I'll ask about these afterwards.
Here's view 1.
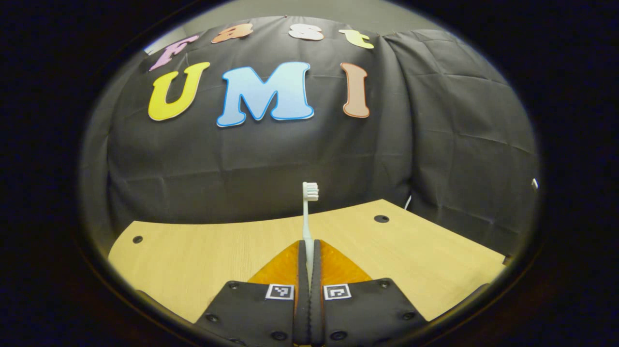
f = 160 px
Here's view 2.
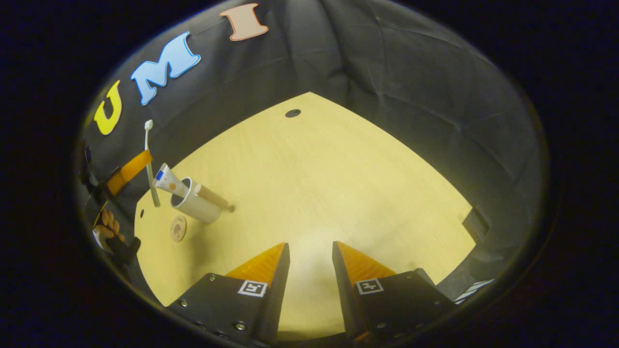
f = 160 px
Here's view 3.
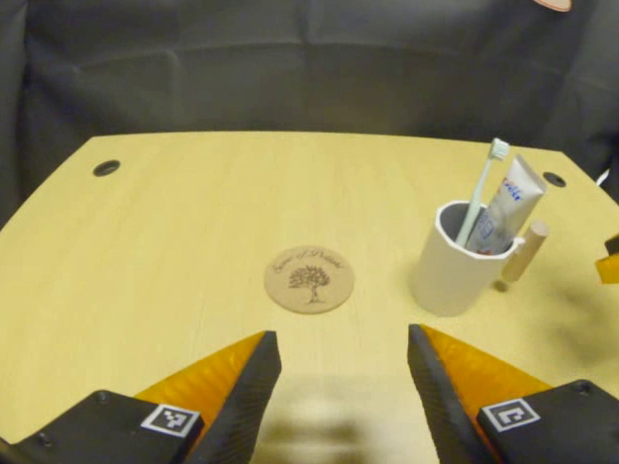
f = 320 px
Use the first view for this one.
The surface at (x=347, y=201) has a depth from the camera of 664 mm.
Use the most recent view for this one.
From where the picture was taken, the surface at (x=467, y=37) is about 502 mm away.
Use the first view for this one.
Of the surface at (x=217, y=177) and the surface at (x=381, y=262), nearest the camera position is the surface at (x=381, y=262).
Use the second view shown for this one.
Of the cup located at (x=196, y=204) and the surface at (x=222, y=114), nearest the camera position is the cup located at (x=196, y=204).
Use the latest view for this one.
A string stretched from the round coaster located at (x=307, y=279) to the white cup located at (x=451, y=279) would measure 152 mm.
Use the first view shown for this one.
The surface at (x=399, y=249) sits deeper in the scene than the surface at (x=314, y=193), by 148 mm.
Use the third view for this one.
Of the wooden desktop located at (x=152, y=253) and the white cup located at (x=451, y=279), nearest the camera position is the white cup.
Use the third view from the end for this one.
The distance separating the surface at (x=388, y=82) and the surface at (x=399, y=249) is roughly 848 mm.
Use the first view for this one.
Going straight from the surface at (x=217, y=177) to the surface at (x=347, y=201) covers 559 mm.
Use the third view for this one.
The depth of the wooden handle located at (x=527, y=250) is 255 mm.
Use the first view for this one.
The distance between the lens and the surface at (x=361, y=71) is 563 mm.
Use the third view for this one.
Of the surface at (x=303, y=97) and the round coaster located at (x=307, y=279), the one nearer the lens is the round coaster located at (x=307, y=279).
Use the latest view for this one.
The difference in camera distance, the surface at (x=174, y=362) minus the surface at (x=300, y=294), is -62 mm.
